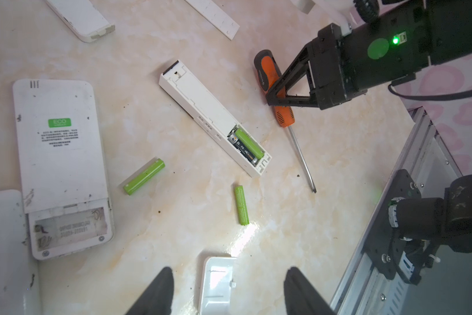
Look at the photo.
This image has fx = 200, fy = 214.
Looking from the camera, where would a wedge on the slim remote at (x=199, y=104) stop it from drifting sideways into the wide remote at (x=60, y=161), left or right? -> left
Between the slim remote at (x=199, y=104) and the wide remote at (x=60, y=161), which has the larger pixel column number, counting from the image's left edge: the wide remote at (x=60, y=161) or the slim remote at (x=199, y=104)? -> the slim remote
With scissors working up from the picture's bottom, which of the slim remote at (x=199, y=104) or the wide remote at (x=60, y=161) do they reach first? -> the wide remote
